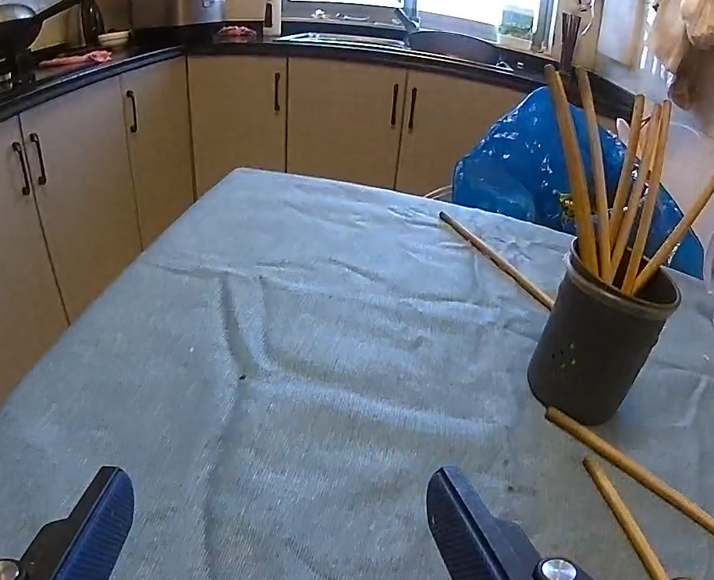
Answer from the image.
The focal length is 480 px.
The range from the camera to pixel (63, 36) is 1.370 m.
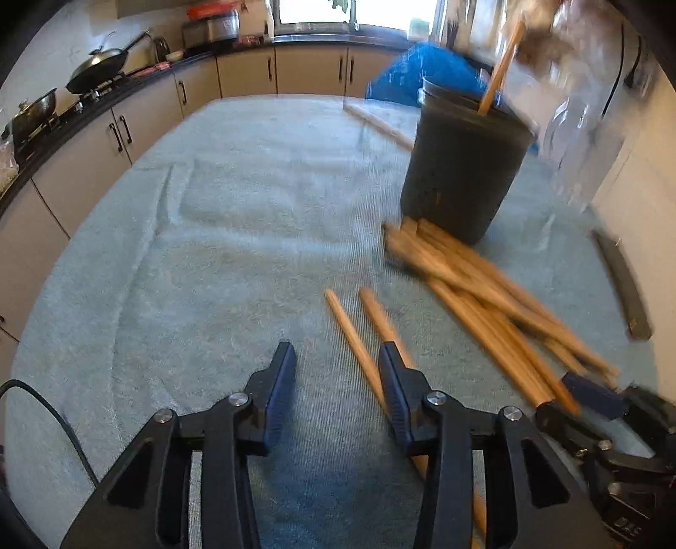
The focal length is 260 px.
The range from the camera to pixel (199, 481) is 0.086 m.
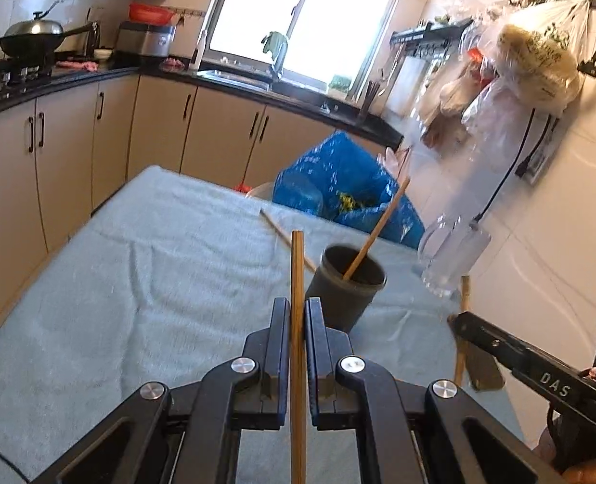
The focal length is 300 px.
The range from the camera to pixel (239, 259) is 0.427 m.
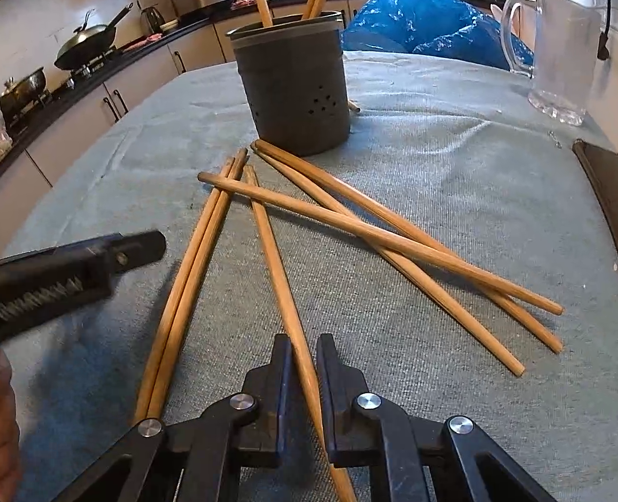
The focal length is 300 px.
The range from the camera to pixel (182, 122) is 0.313 m.
